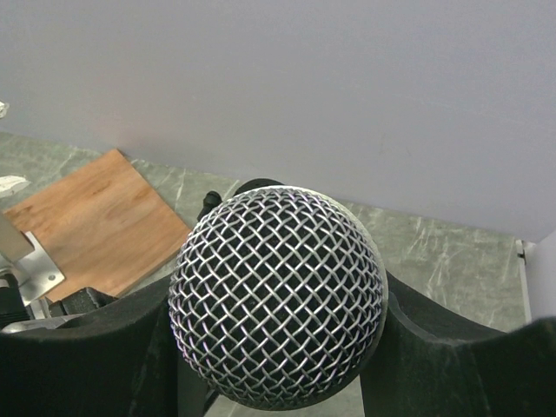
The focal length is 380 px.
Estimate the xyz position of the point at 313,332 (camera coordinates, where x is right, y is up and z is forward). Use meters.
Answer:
(0.007, -0.025, 0.075)

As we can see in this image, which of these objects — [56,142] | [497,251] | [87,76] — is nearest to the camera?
[87,76]

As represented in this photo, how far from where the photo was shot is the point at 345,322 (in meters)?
0.077

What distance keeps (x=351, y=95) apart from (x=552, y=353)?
446 millimetres

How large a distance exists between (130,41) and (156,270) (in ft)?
1.001

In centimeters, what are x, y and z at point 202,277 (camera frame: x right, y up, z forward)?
(-1.6, -1.5, 8.2)

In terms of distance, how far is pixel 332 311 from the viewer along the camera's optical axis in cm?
7.7

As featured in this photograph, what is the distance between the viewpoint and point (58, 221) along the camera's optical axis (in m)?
0.576

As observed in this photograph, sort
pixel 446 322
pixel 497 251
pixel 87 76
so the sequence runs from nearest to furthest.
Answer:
pixel 446 322, pixel 87 76, pixel 497 251

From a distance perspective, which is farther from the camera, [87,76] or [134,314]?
[87,76]

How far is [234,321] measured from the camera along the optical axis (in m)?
0.076

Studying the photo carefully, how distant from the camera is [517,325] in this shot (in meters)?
0.534

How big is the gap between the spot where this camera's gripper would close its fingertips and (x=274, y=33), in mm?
325

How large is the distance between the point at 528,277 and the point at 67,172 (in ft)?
2.583

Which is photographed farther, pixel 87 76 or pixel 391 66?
pixel 87 76

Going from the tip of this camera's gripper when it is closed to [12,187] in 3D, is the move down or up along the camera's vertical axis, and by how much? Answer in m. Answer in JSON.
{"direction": "up", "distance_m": 0.038}

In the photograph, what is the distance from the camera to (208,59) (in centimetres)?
45.2

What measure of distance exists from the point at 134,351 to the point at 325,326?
3.7cm

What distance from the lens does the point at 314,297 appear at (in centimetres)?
7.7

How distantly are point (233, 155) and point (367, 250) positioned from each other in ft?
1.737

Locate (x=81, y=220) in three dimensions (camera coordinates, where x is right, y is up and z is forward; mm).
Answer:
(-292, -18, 578)

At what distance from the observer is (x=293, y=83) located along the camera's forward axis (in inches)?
17.96

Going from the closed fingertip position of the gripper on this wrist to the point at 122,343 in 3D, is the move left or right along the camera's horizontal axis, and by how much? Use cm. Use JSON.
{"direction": "left", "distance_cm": 3.1}

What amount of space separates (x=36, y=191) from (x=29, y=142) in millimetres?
106

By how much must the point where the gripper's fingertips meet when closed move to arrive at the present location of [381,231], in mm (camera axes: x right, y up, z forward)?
(165, -19, 454)

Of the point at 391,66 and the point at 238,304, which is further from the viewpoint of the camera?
the point at 391,66

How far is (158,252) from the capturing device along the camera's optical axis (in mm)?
558
